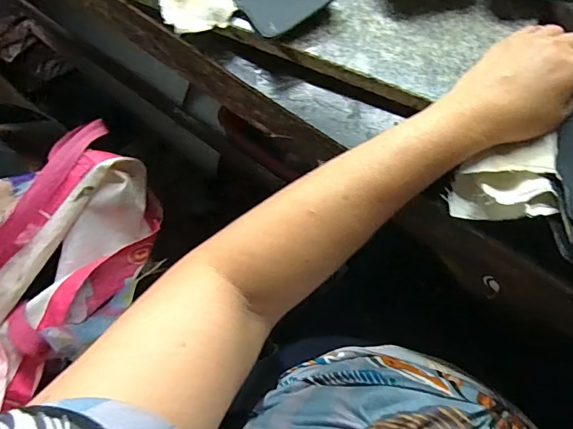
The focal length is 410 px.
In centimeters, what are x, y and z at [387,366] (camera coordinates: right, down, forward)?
(9.0, 13.4, 35.8)

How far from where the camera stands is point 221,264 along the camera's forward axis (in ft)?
0.875

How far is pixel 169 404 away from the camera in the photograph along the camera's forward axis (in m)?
0.205

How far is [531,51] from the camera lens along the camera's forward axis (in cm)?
28.5

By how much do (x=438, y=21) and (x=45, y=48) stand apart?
4.439 ft

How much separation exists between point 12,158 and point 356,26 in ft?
1.696

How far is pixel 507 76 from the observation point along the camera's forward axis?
28.3 centimetres

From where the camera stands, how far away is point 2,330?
466 mm

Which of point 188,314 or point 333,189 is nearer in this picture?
point 188,314

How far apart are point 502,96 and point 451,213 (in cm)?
9.1

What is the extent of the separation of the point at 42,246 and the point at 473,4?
1.681ft

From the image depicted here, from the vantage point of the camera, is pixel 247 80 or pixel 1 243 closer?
pixel 247 80

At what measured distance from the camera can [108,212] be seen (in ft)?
1.697

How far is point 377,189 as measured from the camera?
0.280m

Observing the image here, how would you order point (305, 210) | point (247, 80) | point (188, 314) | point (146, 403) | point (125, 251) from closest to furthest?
point (146, 403) < point (188, 314) < point (305, 210) < point (247, 80) < point (125, 251)

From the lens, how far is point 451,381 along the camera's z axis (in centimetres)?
34.3

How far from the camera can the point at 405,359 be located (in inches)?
15.00

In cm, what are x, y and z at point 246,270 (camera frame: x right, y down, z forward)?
(-2.4, 3.6, 26.6)

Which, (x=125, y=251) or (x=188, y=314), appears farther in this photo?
(x=125, y=251)

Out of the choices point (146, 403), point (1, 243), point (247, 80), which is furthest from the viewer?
point (1, 243)

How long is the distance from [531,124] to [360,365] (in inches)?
10.00

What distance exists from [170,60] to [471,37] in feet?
1.063

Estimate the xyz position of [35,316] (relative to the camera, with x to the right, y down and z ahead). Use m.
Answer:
(-0.263, 0.108, 0.470)
